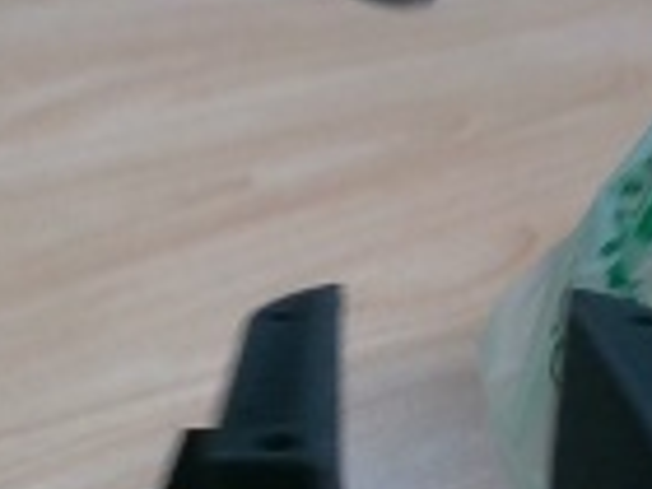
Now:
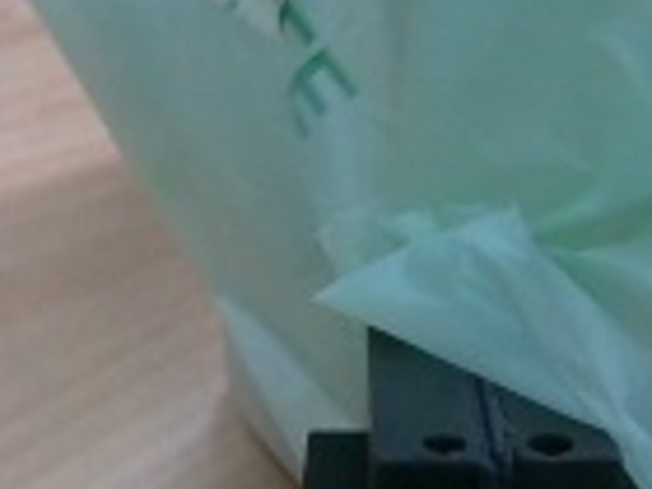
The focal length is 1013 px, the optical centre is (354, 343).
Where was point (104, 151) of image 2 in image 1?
hidden
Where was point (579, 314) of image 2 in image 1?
out of view
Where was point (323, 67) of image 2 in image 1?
out of view
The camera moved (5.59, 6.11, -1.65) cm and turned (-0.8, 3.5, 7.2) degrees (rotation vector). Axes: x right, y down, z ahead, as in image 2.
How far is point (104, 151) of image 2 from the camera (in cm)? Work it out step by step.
In image 1: hidden, so can't triangulate
Depth ≈ 29.0 cm
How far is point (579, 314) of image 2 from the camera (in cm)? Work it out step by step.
In image 1: out of view, so can't triangulate
Depth ≈ 10.5 cm
